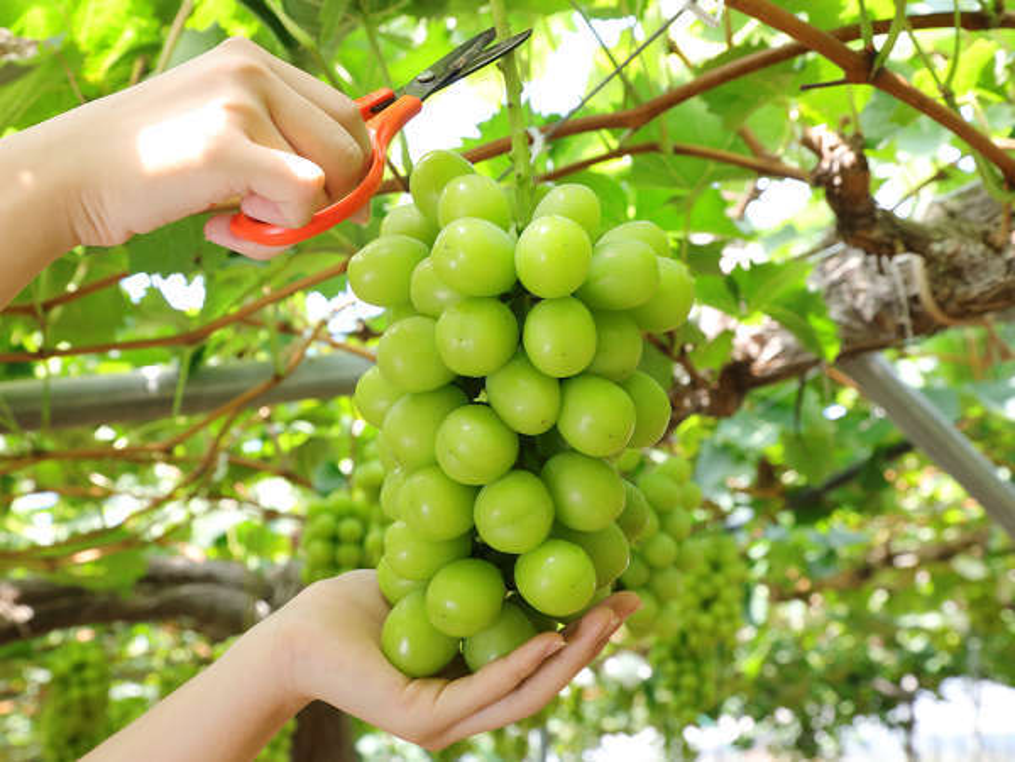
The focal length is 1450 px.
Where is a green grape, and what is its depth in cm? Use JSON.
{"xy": [474, 258], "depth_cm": 49.3}
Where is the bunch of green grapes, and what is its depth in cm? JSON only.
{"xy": [506, 405], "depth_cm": 50.7}
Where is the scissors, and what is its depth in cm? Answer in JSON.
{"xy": [381, 134], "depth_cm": 57.0}
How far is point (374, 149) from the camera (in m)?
0.56
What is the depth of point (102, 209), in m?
0.52
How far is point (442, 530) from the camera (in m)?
0.52
